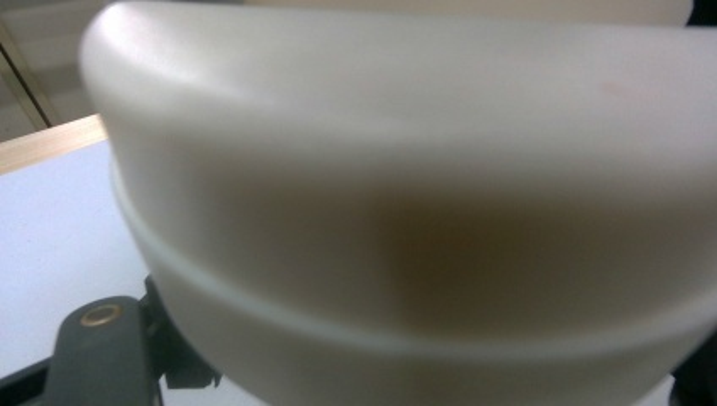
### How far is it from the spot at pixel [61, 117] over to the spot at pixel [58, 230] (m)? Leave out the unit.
1.254

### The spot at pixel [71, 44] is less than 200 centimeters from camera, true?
Yes.

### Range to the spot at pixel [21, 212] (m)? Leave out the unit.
0.186

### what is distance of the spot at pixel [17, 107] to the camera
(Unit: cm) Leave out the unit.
103.7

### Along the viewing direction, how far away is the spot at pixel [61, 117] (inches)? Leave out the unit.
44.3

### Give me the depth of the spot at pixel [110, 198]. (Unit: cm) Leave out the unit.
19.5

